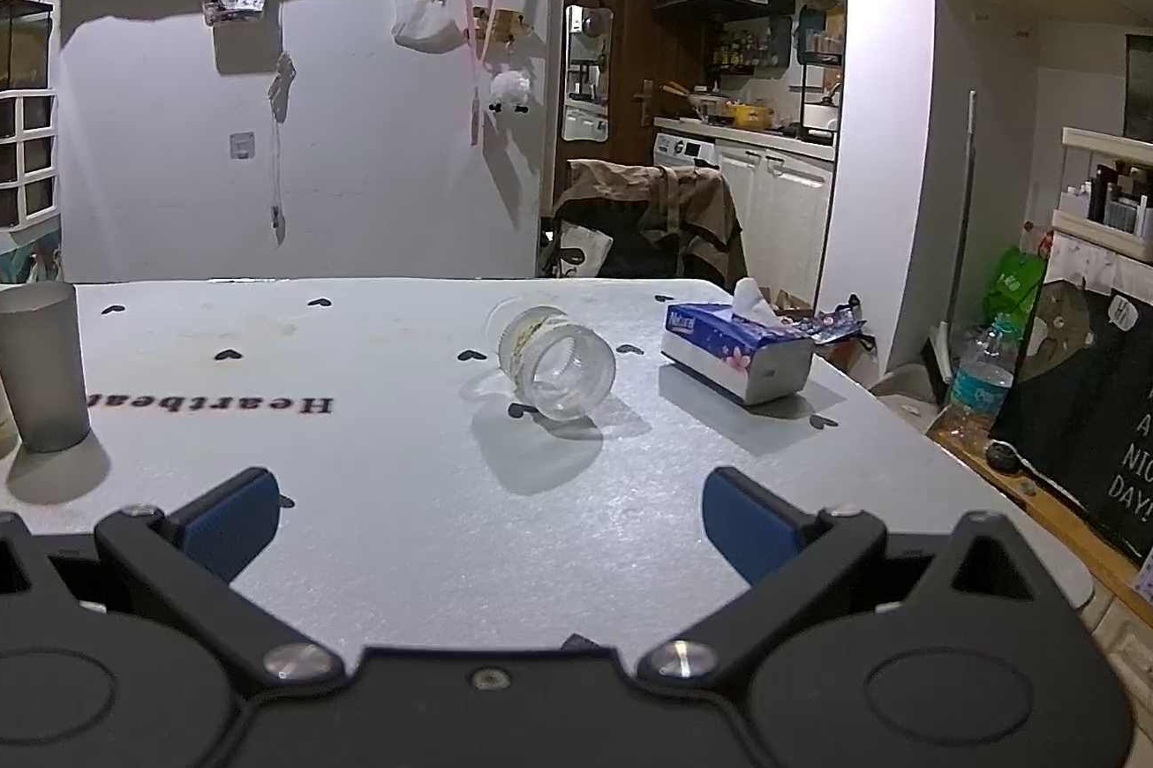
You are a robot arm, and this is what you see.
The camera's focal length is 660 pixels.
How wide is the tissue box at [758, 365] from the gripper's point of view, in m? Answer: 0.060 m.
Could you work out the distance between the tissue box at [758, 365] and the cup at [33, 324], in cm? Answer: 55.1 cm.
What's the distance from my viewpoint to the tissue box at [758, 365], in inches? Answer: 20.2 in.
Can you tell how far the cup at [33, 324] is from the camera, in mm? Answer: 366 mm.
